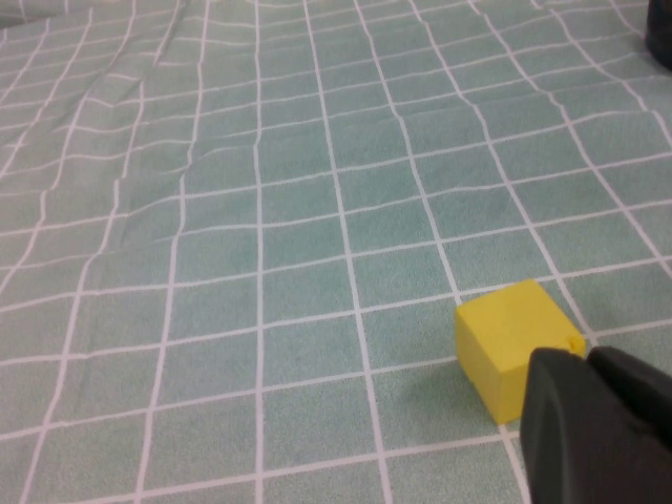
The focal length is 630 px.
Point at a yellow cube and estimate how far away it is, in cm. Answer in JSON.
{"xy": [511, 341], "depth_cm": 22.9}
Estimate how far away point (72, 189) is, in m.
0.427
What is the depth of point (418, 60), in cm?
49.0
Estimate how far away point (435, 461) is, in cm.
23.9
